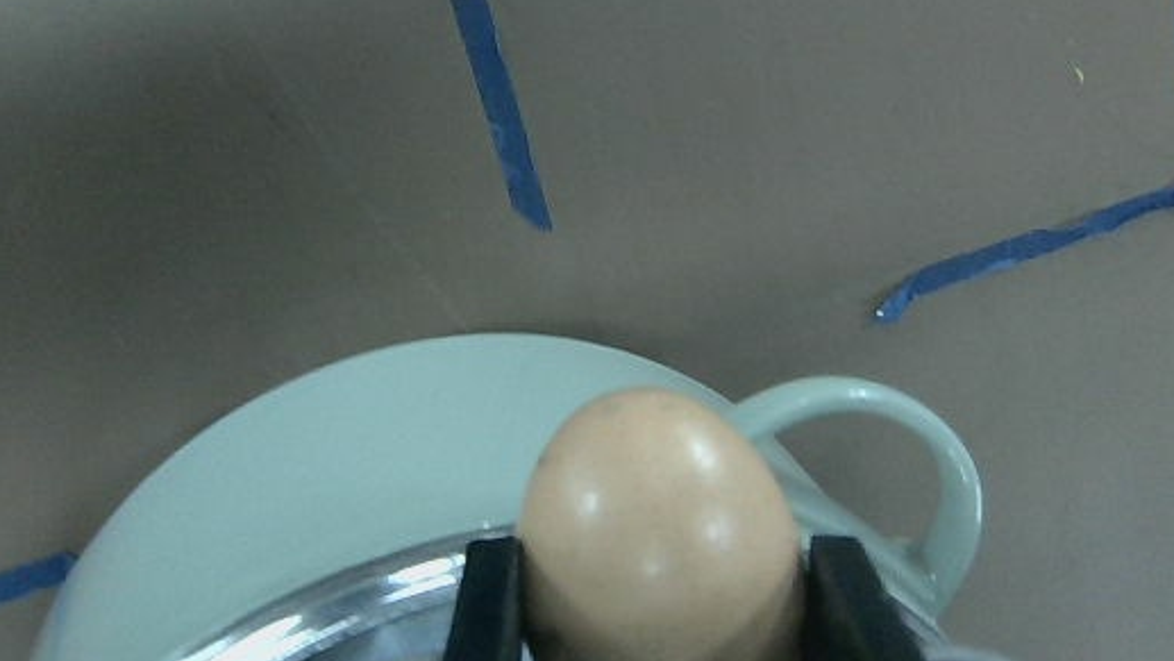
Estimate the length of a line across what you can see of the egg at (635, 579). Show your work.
Real size ~ 3.9 cm
Edge pixels: (525, 579), (802, 579)
Size in pixels = 802 - 525 = 277 px
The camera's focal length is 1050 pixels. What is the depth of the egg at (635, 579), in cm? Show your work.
Distance = focal length * real size / size in pixels = 1050 * 3.9 / 277 = 14.8 cm
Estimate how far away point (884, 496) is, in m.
0.369
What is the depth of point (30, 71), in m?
0.278
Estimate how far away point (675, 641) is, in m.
0.138
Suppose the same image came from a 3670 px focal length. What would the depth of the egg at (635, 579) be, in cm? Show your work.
Distance = focal length * real size / size in pixels = 3670 * 3.9 / 277 = 51.7 cm
